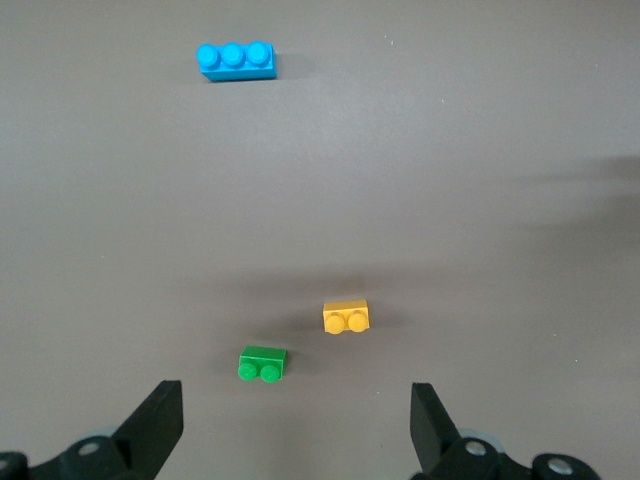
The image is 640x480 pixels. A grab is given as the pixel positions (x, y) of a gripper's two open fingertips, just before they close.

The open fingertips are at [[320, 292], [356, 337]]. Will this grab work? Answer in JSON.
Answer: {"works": true}

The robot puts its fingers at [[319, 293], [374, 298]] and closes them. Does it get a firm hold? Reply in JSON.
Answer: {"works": false, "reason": "slips"}

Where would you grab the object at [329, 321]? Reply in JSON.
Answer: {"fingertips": [[335, 337], [351, 291]]}

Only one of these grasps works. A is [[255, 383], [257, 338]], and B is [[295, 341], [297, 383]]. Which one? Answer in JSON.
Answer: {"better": "A", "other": "misses"}

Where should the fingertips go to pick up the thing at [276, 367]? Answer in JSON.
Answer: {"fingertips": [[233, 359], [294, 363]]}

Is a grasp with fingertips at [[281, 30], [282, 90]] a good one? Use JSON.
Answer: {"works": false, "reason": "slips"}

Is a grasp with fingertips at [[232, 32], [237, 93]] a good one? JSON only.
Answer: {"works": true}

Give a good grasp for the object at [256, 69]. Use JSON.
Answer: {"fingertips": [[238, 41], [241, 84]]}

